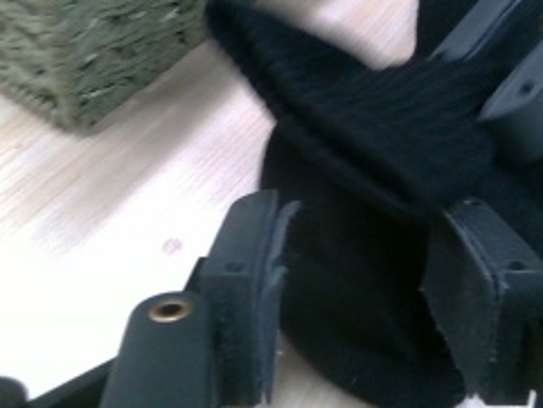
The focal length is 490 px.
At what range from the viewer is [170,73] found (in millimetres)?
194

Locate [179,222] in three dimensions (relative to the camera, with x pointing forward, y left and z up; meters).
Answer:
(0.158, 0.029, -0.006)

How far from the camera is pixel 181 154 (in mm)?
173

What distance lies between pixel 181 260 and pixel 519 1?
119 millimetres

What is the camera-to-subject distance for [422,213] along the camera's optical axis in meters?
0.089

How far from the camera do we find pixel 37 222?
0.492ft

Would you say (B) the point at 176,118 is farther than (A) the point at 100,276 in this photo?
Yes

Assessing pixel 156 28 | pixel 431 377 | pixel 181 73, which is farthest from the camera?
pixel 181 73

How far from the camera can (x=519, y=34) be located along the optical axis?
12.8 cm

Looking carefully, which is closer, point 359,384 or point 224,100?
point 359,384

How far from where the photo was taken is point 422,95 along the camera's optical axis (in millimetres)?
105

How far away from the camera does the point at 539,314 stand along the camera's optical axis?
6.5 cm

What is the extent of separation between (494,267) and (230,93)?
0.476ft

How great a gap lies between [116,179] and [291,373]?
8.3 cm

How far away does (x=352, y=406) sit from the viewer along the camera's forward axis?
134 millimetres

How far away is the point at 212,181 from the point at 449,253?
0.101 m

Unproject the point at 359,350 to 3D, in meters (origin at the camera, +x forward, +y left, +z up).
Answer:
(0.118, -0.022, -0.036)

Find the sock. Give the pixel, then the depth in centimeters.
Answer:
(361, 143), 9.1 centimeters
